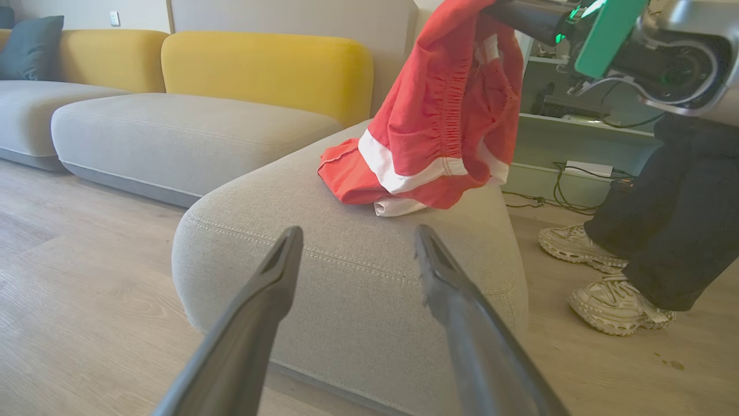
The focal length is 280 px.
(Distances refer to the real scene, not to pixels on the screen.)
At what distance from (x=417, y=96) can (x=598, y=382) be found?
770mm

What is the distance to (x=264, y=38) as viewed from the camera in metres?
1.319

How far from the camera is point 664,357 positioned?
0.673 metres

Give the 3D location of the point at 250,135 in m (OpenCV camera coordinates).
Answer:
(-0.364, -0.204, 0.883)

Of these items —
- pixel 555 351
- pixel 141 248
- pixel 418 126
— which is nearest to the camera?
pixel 418 126

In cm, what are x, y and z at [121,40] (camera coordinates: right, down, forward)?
(-135.9, -89.2, 150.0)

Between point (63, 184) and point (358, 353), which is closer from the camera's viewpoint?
point (358, 353)

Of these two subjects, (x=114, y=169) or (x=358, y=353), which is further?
(x=114, y=169)

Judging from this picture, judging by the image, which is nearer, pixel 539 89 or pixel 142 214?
pixel 142 214

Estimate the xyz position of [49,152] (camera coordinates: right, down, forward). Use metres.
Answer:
(-1.400, -0.215, 1.179)

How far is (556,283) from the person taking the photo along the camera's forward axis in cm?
91.9

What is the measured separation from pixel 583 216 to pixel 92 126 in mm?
2187

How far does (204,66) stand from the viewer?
143.3 centimetres

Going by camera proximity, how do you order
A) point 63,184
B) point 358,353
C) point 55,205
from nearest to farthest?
1. point 358,353
2. point 55,205
3. point 63,184

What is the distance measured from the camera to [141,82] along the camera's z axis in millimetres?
1538

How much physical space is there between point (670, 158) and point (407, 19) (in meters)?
1.155

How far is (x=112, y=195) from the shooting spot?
1.147 metres

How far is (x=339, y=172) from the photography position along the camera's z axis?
0.471m

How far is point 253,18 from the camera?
1571mm

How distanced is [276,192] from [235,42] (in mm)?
1247

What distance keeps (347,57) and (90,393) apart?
1.305 metres

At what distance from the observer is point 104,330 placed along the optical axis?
0.611 m

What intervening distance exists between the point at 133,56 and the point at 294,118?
3.850 ft
